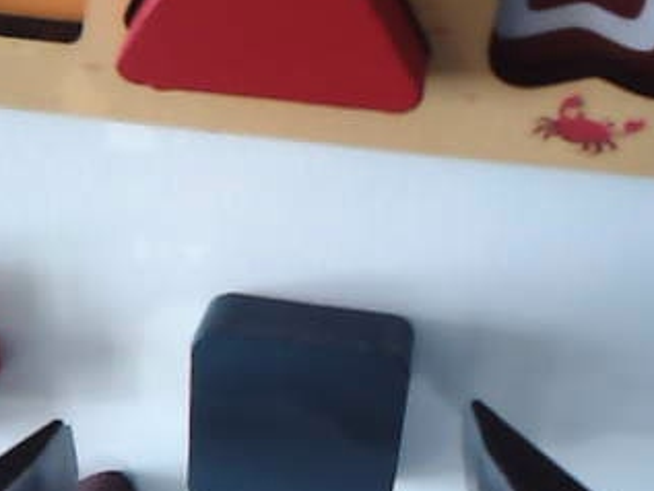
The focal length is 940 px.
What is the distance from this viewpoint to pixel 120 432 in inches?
6.33

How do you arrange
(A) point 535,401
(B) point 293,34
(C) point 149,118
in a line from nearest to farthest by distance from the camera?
(B) point 293,34
(C) point 149,118
(A) point 535,401

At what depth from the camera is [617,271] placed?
0.137m

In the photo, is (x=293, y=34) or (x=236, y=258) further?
(x=236, y=258)

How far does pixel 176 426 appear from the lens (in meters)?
0.159

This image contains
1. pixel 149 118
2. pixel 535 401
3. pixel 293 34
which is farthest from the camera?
pixel 535 401

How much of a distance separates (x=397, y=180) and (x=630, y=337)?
0.043 metres

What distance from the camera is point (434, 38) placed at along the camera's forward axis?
4.43 inches

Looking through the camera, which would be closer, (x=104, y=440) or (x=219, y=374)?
(x=219, y=374)

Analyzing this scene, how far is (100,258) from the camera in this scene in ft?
0.476

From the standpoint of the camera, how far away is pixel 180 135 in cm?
13.4

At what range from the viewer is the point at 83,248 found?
14.5cm

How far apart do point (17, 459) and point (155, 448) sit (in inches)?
2.29

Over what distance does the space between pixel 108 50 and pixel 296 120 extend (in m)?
0.025

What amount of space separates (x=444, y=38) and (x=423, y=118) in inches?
0.50

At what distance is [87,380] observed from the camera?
15.6 cm

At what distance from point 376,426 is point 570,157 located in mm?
48

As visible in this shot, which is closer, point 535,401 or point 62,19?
point 62,19

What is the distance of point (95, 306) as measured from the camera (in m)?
0.149

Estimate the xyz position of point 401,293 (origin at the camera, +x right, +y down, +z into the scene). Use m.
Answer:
(0.011, 0.007, 0.142)

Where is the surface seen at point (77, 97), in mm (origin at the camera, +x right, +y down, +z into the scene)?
(-33, -20, 126)

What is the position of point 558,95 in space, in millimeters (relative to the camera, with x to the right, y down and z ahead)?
(29, -18, 117)

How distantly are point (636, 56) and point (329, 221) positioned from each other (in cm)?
4.8
